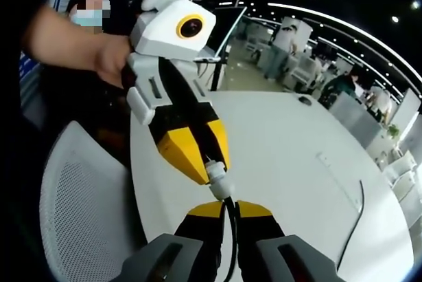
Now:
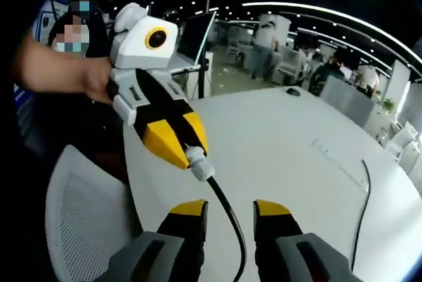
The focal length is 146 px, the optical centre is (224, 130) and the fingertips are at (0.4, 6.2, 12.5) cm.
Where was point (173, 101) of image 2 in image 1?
[197, 103]
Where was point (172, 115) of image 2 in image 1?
[195, 121]
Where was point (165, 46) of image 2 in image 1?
[197, 37]
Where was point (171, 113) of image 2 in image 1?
[194, 117]
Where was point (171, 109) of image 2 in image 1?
[194, 113]
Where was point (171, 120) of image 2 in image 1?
[194, 128]
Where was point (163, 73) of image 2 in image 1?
[190, 67]
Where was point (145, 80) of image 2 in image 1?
[169, 73]
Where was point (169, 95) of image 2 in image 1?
[194, 96]
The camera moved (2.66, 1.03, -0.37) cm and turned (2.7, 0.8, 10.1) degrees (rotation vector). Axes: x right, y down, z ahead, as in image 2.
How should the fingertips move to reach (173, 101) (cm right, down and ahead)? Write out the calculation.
Match in image 1: (197, 103)
Lens distortion: too large to triangulate
Depth: about 14.8 cm
Right of the camera: about -5.6 cm
Down from the camera: about -3.2 cm
Offset = (right, down, depth) - fingertips = (-5.6, -3.2, 14.8) - (0.4, 6.2, 12.5) = (-6.0, -9.4, 2.3) cm
If I closed now, would that point be between the fingertips? no
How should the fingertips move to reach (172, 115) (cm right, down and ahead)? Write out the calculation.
Match in image 1: (195, 121)
Lens distortion: too large to triangulate
Depth: about 14.4 cm
Right of the camera: about -5.5 cm
Down from the camera: about -1.6 cm
Offset = (right, down, depth) - fingertips = (-5.5, -1.6, 14.4) - (0.4, 6.2, 12.5) = (-5.9, -7.8, 1.9) cm
If I closed now, would that point be between the fingertips? no
